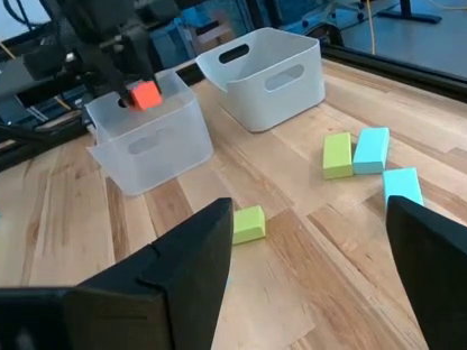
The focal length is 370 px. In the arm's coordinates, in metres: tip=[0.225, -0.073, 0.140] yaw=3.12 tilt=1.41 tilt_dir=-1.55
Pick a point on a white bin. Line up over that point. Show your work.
White bin: at (154, 144)
Spot straight below the gripper: below the image
Error right in the image ≈ -0.191 m
Error up in the image ≈ 0.288 m
Image right, in the arm's axes = (cos(yaw), sin(yaw)) = (cos(3.12), sin(3.12)) = (-1.000, 0.022)
Image up, in the arm's axes = (-sin(yaw), cos(yaw)) = (-0.022, -1.000)
Move = error right × image right + error up × image up = -0.191 × (-1.000, 0.022) + 0.288 × (-0.022, -1.000) = (0.185, -0.292) m
Goal = tip + move = (0.225, -0.073) + (0.185, -0.292) = (0.410, -0.365) m
Distance to move = √(0.185² + (-0.292)²) = 0.346 m
Already lined up (within 0.02 m)? 0.346 ≥ 0.02, so no
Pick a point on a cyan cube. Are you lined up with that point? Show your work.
Cyan cube: at (374, 140)
Spot straight below the gripper: below the image
Error right in the image ≈ 0.053 m
Error up in the image ≈ 0.248 m
Image right, in the arm's axes = (cos(yaw), sin(yaw)) = (cos(3.12), sin(3.12)) = (-1.000, 0.022)
Image up, in the arm's axes = (-sin(yaw), cos(yaw)) = (-0.022, -1.000)
Move = error right × image right + error up × image up = 0.053 × (-1.000, 0.022) + 0.248 × (-0.022, -1.000) = (-0.058, -0.247) m
Goal = tip + move = (0.225, -0.073) + (-0.058, -0.247) = (0.167, -0.320) m
Distance to move = √((-0.058)² + (-0.247)²) = 0.254 m
Lined up (within 0.02 m)? 0.254 ≥ 0.02, so no
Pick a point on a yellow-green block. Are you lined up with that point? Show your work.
Yellow-green block: at (338, 141)
Spot straight below the gripper: below the image
Error right in the image ≈ 0.016 m
Error up in the image ≈ 0.263 m
Image right, in the arm's axes = (cos(yaw), sin(yaw)) = (cos(3.12), sin(3.12)) = (-1.000, 0.022)
Image up, in the arm's axes = (-sin(yaw), cos(yaw)) = (-0.022, -1.000)
Move = error right × image right + error up × image up = 0.016 × (-1.000, 0.022) + 0.263 × (-0.022, -1.000) = (-0.022, -0.263) m
Goal = tip + move = (0.225, -0.073) + (-0.022, -0.263) = (0.203, -0.336) m
Distance to move = √((-0.022)² + (-0.263)²) = 0.264 m
Lined up (within 0.02 m)? 0.264 ≥ 0.02, so no
